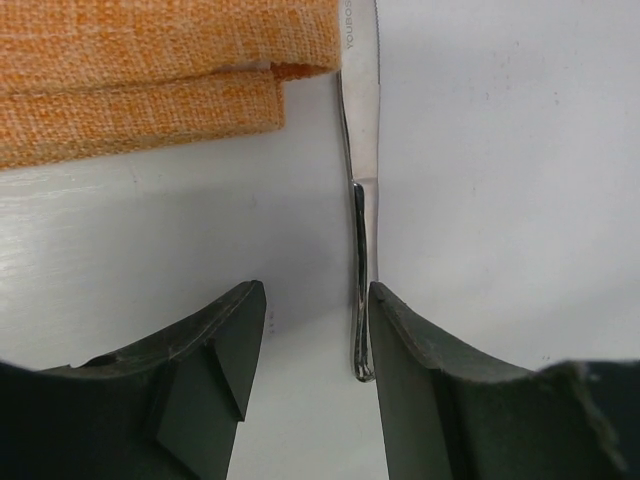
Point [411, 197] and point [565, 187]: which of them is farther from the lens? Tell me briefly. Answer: Depth comparison of point [411, 197] and point [565, 187]: the farther is point [565, 187].
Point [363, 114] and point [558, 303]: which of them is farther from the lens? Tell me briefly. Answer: Depth comparison of point [363, 114] and point [558, 303]: the farther is point [558, 303].
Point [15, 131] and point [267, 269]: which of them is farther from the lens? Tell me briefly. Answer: Depth comparison of point [15, 131] and point [267, 269]: the farther is point [267, 269].
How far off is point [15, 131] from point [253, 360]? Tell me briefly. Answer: Going straight from point [253, 360] to point [15, 131] covers 94mm.
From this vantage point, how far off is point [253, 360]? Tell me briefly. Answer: From where the picture was taken, point [253, 360] is about 136mm away.
